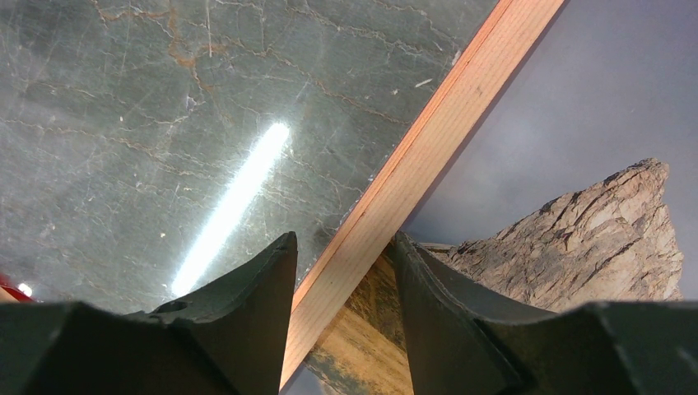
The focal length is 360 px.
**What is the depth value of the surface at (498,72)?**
It's about 5.1in away.

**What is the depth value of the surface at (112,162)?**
It's about 7.2in away.

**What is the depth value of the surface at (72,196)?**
It's about 7.3in away.

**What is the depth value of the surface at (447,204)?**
It's about 6.1in away.

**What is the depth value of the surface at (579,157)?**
It's about 5.8in away.

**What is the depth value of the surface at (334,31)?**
It's about 6.4in away.

